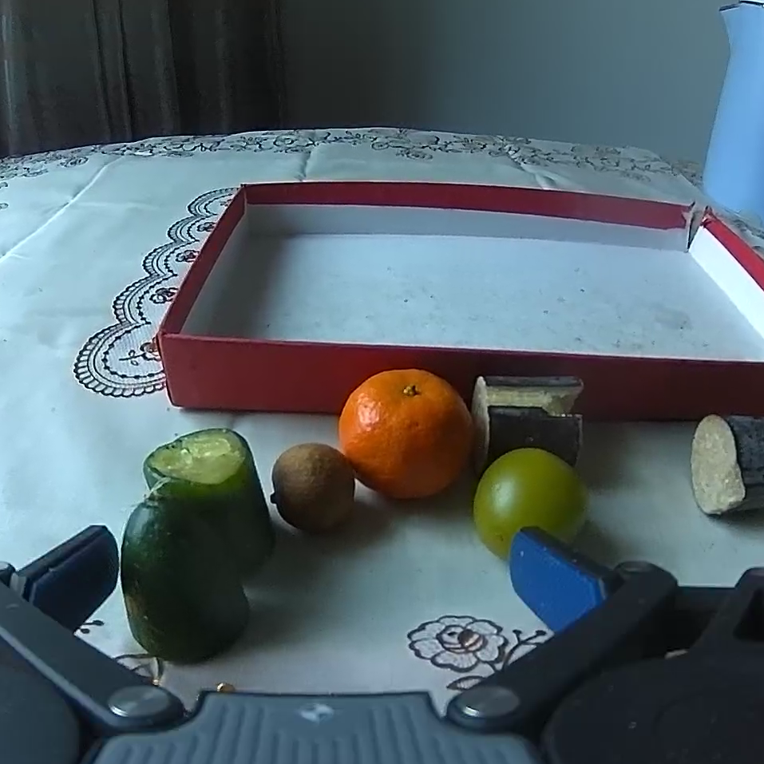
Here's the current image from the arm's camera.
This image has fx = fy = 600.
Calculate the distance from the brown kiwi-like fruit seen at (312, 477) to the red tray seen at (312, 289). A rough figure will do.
It's about 15 cm.
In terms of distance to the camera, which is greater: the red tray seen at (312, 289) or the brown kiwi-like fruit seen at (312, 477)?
The farther one is the red tray.
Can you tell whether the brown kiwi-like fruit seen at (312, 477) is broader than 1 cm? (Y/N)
Y
